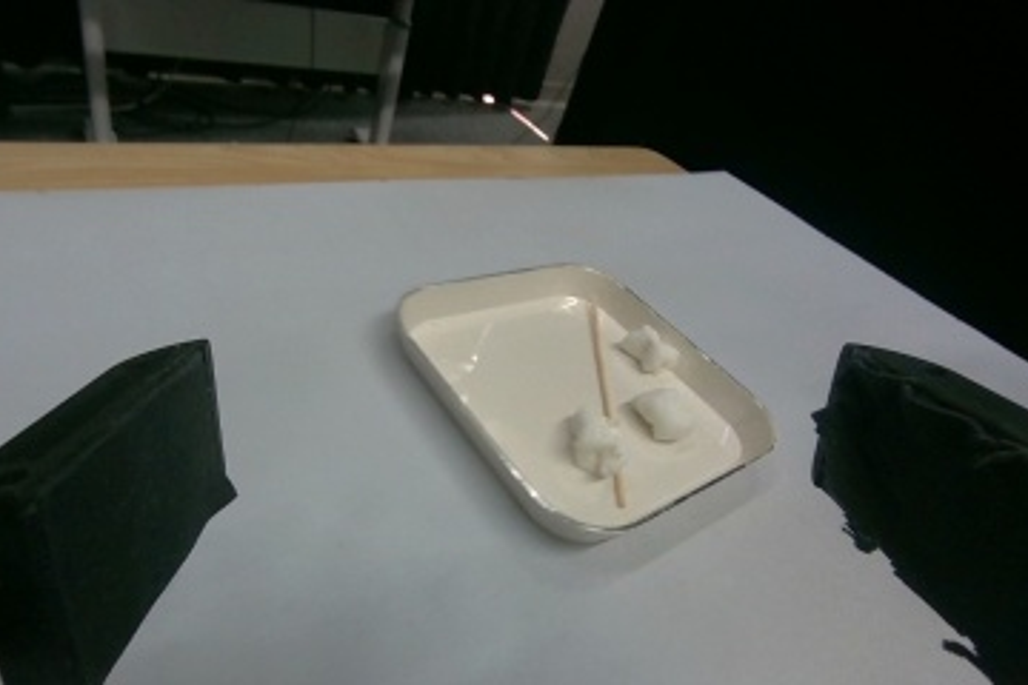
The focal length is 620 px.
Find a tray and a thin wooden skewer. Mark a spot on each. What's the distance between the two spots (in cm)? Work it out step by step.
Tray: pixel (498, 338), depth: about 32.1 cm
Thin wooden skewer: pixel (595, 332), depth: about 34.7 cm
Difference across the image: about 5.6 cm
Depth difference = 34.7 - 32.1 = 2.6 cm
Total distance = sqrt(difference across the image^2 + depth difference^2) = sqrt(5.6^2 + 2.6^2) = 6.2 cm
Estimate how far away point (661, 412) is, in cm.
29.1
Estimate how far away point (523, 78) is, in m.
2.56
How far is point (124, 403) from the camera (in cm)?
6.8
